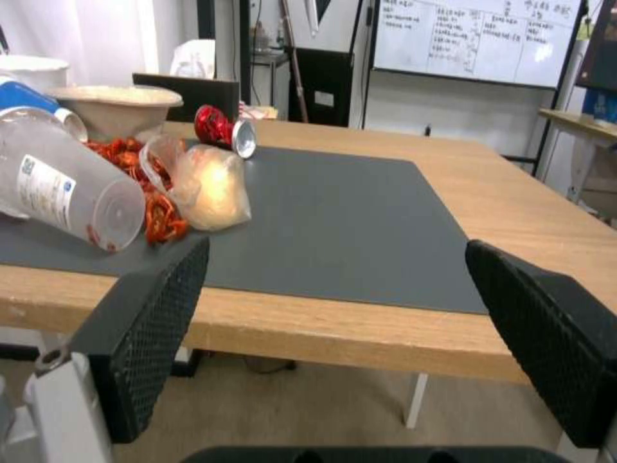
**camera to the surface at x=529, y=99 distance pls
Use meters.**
The surface at x=529, y=99 sits about 2.779 meters away.

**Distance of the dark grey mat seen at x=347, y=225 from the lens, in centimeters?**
It's about 36.7 centimeters away.

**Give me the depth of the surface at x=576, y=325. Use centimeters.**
The surface at x=576, y=325 sits about 7.3 centimeters away.

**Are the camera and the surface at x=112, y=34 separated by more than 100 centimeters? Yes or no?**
No.

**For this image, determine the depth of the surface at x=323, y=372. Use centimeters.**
The depth is 120.8 centimeters.

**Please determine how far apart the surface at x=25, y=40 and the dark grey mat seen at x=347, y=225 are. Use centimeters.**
About 96.5 centimeters apart.

